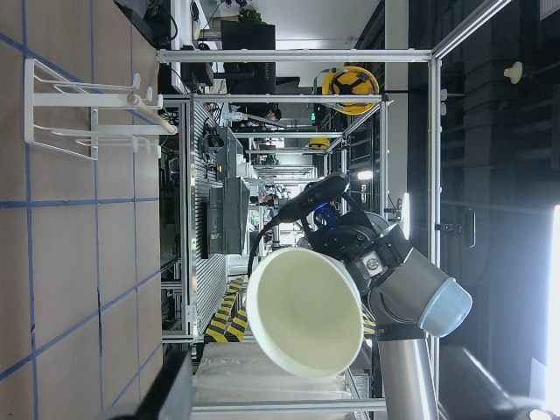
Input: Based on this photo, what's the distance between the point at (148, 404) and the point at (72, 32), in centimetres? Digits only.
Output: 85.4
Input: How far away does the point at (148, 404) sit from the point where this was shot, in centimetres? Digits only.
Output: 11.1
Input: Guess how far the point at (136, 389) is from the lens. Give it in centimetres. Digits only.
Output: 111.5
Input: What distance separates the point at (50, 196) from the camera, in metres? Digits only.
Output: 0.695
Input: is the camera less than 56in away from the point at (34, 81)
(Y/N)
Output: Y
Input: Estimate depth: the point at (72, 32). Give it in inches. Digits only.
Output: 30.5
